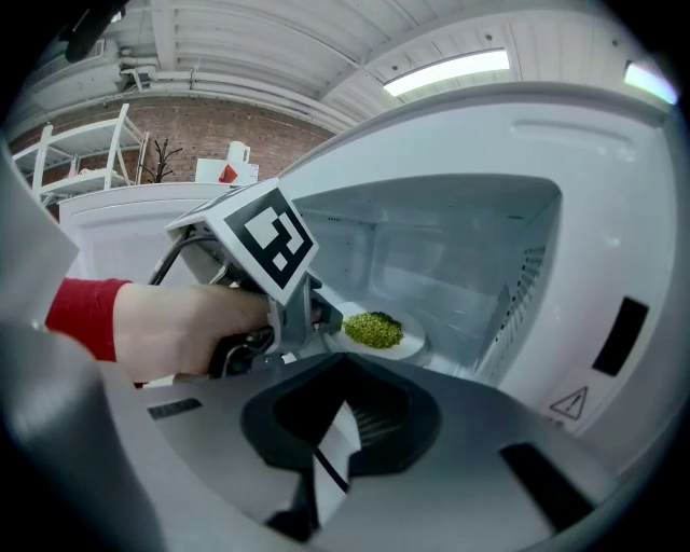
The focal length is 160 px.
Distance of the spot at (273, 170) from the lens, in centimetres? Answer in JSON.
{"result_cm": 132.3}
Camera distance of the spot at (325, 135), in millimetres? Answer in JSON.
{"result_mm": 1490}
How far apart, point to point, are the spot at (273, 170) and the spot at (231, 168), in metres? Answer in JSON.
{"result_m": 0.597}
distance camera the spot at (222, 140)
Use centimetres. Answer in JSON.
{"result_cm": 96.3}
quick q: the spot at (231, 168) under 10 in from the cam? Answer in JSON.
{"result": false}
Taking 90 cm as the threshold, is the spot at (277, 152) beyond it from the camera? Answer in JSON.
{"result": true}
